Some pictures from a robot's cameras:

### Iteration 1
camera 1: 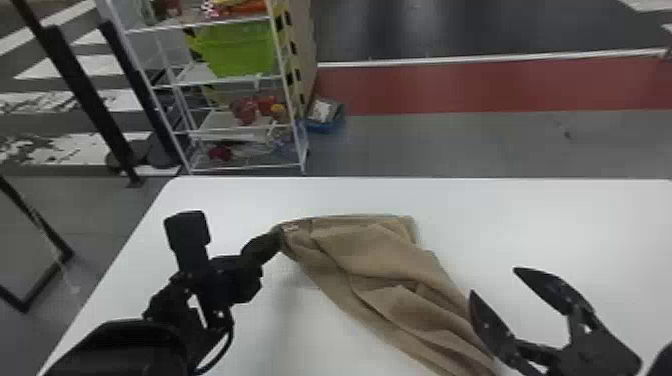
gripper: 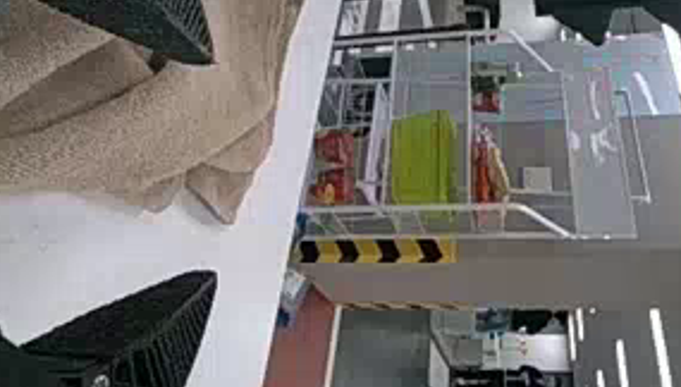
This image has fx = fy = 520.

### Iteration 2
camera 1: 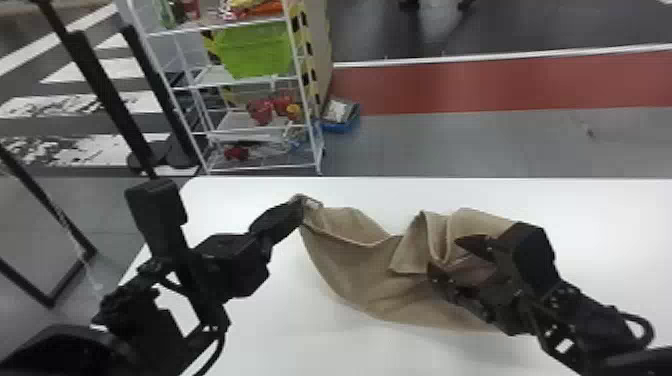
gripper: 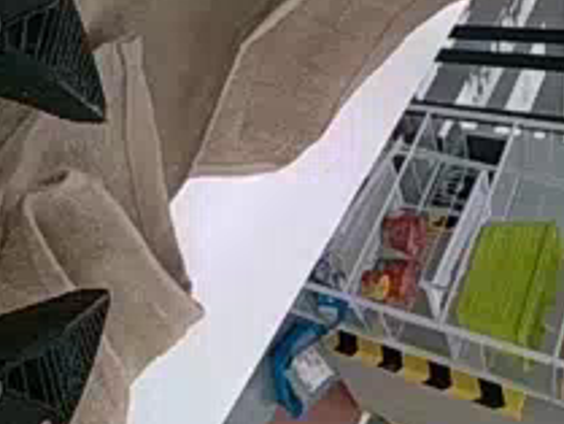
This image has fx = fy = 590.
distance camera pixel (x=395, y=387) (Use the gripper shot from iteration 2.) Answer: ~2.37 m.
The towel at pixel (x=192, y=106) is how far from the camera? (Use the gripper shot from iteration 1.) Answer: ~0.34 m.
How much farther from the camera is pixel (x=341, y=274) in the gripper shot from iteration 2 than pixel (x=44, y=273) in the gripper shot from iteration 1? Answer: 1.64 m.
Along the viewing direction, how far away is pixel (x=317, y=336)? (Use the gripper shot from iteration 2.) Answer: ~2.10 m.
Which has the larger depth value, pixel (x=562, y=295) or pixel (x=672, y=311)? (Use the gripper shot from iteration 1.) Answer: Pixel (x=672, y=311).
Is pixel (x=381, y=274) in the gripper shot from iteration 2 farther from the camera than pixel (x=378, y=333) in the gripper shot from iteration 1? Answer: No.
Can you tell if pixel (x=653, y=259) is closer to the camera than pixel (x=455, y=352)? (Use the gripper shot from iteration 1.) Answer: Yes.
